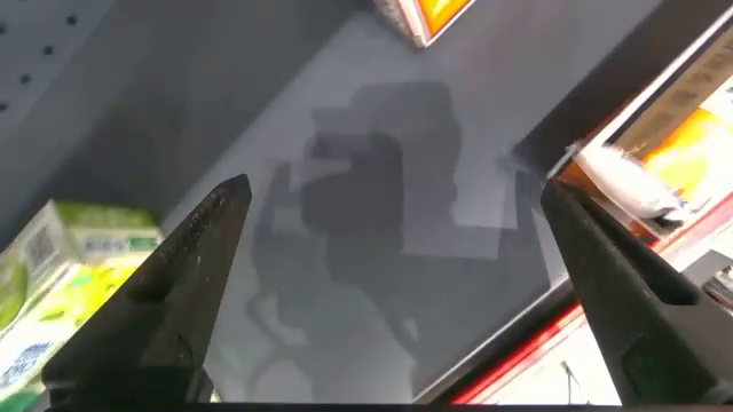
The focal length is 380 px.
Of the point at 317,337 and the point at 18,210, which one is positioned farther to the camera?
the point at 18,210

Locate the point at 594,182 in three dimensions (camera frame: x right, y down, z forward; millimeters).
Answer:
(65, -8, 108)

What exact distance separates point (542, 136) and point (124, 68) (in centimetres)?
24.1

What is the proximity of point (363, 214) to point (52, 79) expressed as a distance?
23.8 centimetres

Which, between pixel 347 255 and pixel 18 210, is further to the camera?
pixel 18 210

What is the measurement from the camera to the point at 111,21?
9.26 inches

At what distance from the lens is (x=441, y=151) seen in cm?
16.3

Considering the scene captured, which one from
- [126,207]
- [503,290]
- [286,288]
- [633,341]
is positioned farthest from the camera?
[126,207]

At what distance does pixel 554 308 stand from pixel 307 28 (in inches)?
6.87

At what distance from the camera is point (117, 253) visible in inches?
6.85

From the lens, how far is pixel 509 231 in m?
0.15

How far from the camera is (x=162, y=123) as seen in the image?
0.22 m

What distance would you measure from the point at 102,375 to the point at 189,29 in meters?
0.21

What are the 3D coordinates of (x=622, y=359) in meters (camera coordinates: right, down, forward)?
(0.060, 0.036, 0.089)

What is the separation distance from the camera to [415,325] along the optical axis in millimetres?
157

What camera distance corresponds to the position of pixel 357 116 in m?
0.18

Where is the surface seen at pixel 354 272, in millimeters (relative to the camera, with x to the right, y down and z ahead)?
(-6, 29, 169)

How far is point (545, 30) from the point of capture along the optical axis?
0.16 meters

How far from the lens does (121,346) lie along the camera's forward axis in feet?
0.23

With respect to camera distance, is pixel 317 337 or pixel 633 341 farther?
pixel 317 337

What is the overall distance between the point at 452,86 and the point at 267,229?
0.363 ft

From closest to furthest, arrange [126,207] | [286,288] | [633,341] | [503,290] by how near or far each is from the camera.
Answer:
[633,341] → [503,290] → [286,288] → [126,207]

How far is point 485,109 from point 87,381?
0.510 ft
